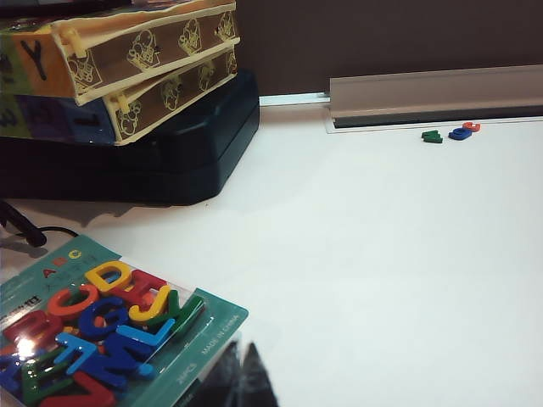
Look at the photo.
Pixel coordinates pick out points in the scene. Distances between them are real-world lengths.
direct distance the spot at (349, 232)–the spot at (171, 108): 24cm
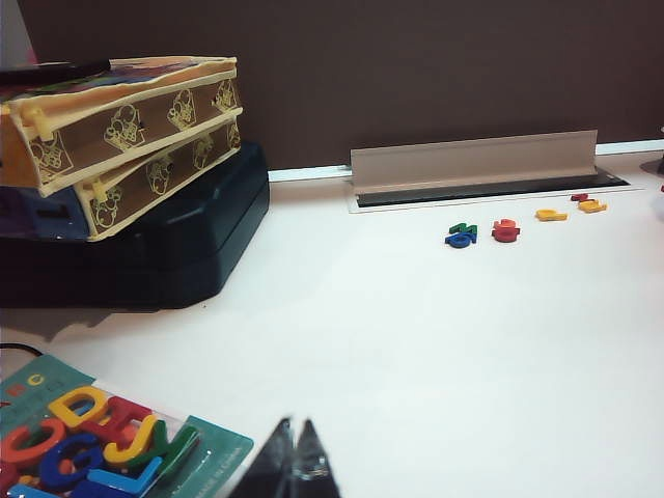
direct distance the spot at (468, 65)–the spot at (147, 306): 54cm
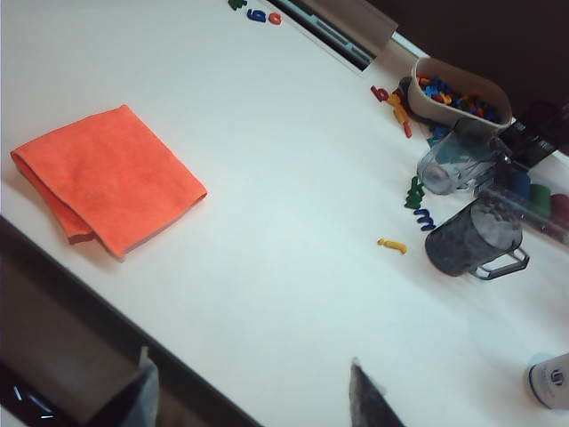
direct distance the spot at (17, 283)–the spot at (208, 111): 31cm
